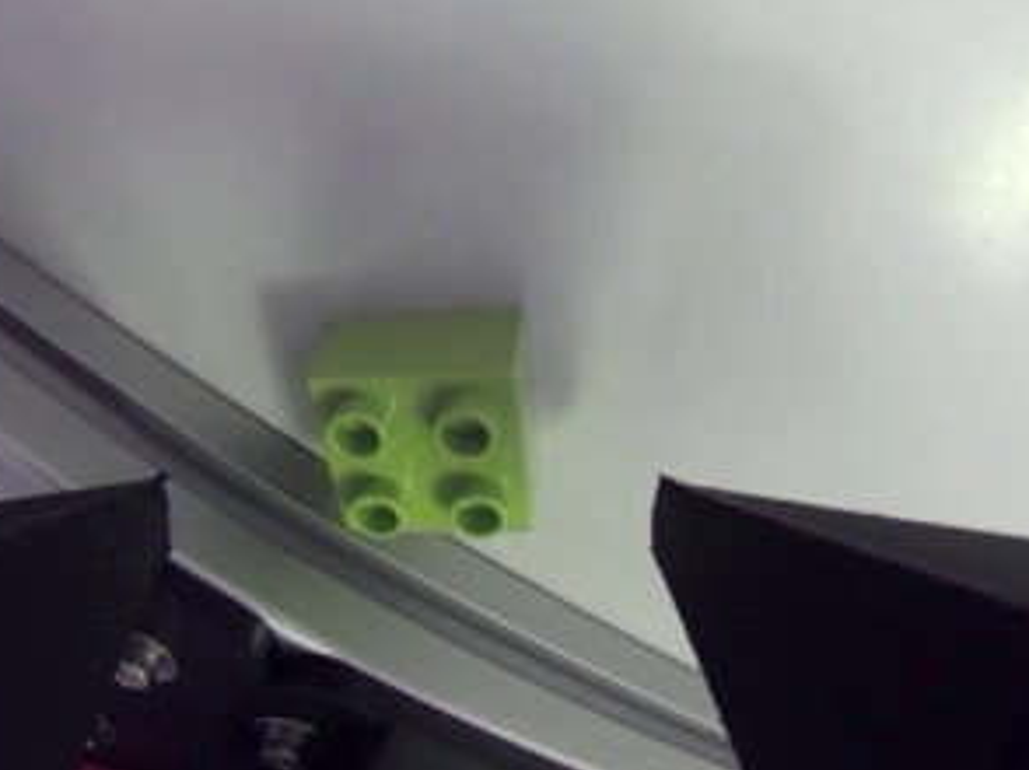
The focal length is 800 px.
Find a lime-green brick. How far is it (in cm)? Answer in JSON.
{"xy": [425, 421], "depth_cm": 11.4}
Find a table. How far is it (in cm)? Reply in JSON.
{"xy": [803, 57], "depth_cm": 9.9}
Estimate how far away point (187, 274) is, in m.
0.135
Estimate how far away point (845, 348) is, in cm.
11.8
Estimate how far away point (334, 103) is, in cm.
11.5
